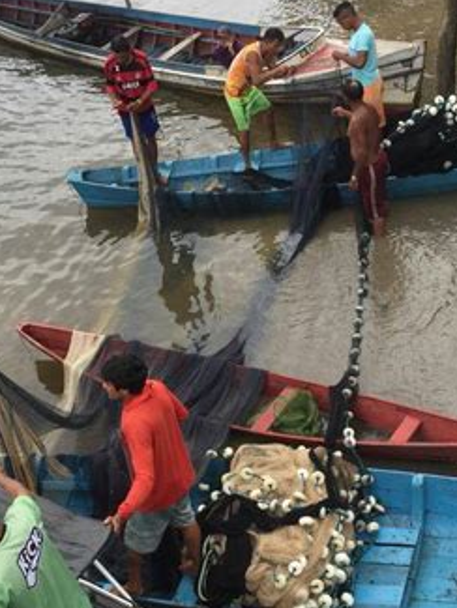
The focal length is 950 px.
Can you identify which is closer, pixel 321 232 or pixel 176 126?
pixel 321 232

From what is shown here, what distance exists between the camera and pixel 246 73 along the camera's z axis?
11.8 meters

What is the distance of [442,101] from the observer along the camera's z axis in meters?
11.3

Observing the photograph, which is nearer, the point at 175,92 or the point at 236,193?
the point at 236,193

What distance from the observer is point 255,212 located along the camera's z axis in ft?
39.8

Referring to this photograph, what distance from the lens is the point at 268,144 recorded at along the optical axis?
13639 millimetres

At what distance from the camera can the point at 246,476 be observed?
741 centimetres

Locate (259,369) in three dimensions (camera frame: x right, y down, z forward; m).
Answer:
(0.29, 0.61, 8.85)

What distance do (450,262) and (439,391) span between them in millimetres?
2200

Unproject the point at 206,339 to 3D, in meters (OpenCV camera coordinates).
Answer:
(-0.23, 0.38, 10.03)

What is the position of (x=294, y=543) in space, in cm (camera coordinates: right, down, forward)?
(48, 173, 678)

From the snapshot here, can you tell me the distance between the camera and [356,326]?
9.17 meters

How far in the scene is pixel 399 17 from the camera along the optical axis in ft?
54.0

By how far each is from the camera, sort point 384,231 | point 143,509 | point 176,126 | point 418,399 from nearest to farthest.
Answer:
point 143,509 → point 418,399 → point 384,231 → point 176,126

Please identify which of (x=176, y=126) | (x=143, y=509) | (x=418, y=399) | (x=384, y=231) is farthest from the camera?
(x=176, y=126)

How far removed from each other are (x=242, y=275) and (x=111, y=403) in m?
3.75

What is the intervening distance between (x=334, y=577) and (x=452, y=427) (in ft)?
5.89

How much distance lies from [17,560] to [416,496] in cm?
361

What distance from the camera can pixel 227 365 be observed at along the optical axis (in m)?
8.54

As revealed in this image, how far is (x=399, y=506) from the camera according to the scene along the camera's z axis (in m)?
7.32

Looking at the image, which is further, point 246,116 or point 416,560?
point 246,116

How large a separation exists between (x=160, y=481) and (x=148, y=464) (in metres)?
0.36

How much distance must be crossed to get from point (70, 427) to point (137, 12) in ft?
34.9
